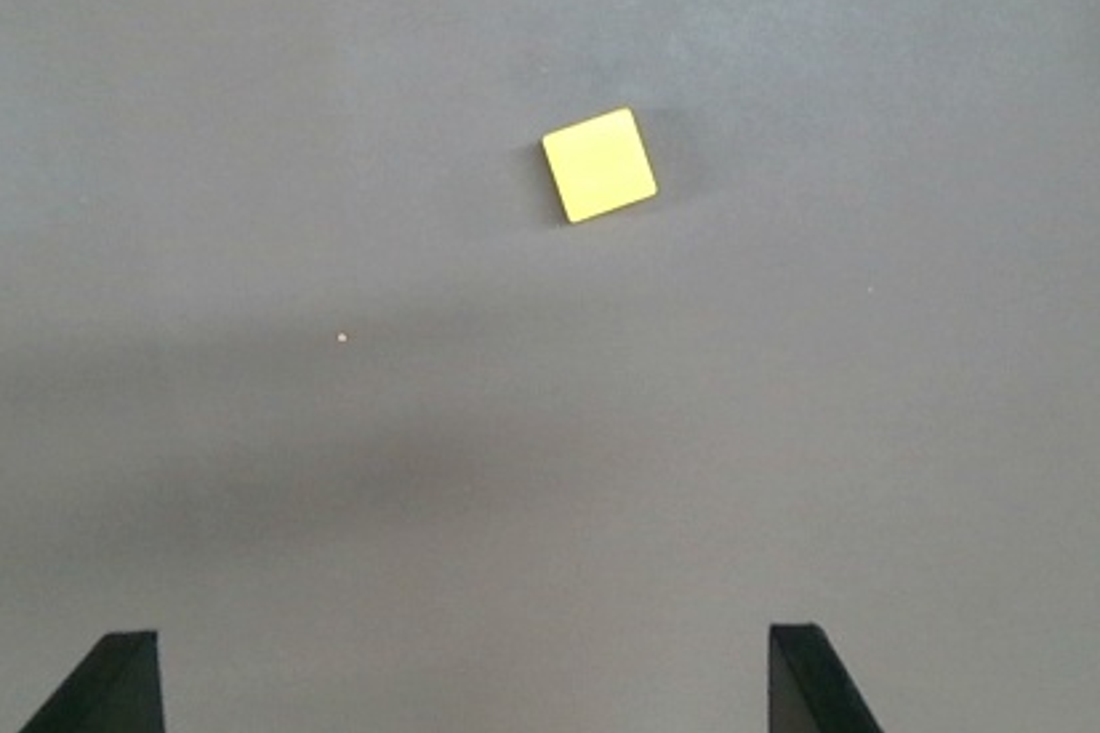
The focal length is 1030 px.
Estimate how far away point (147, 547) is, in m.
0.630
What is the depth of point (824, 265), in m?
0.598
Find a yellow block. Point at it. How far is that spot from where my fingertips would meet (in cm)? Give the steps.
Where the fingertips would meet: at (466, 646), depth ≈ 16.4 cm
Yellow block: at (600, 166), depth ≈ 55.0 cm
Forward = object depth - fingertip depth = 55.0 - 16.4 = 38.6 cm
Right of the fingertips ≈ 4.6 cm
Down from the fingertips ≈ -11.5 cm
Total distance = √(forward² + right² + down²) = √(38.6² + 4.6² + (-11.5)²) = 40.5 cm
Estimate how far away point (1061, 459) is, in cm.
60.9
